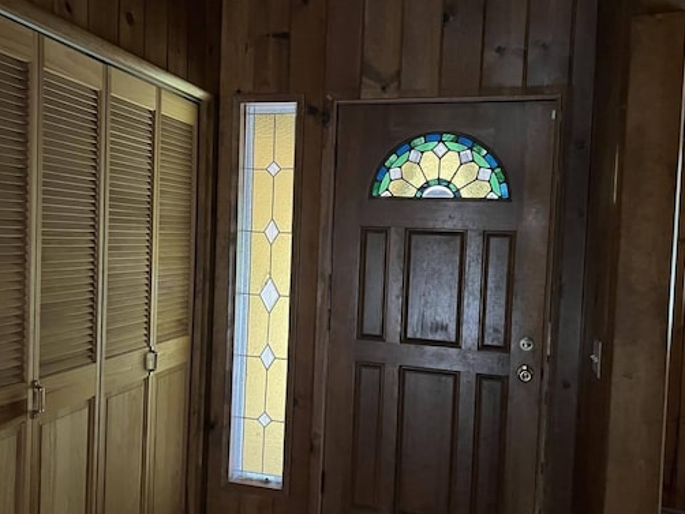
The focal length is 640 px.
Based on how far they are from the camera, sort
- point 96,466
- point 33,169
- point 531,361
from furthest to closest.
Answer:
point 531,361, point 96,466, point 33,169

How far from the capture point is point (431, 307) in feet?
9.15

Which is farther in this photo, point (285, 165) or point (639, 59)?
point (285, 165)

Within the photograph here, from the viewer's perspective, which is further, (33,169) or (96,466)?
(96,466)

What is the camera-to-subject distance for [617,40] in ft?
7.16

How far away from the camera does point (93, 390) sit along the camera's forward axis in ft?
7.22

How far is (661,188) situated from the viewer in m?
1.92

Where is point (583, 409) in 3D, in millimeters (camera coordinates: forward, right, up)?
(2506, 929, -591)

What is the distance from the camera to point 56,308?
201 centimetres

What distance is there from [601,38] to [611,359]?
50.6 inches

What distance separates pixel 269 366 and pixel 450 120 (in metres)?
1.37

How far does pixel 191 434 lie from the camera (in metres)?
2.93

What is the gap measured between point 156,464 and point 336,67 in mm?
1885

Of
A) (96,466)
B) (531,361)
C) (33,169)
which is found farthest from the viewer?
(531,361)

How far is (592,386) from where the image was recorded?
7.62 feet

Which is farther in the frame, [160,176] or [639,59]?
[160,176]

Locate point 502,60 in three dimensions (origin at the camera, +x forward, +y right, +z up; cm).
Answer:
(269, 66, 81)

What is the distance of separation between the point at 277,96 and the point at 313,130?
235mm

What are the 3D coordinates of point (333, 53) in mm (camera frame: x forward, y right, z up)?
(2852, -41, 904)

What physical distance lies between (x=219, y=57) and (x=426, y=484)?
216 cm

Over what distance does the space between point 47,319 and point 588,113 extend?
85.1 inches

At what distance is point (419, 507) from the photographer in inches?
111

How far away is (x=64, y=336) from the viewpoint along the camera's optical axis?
2054mm
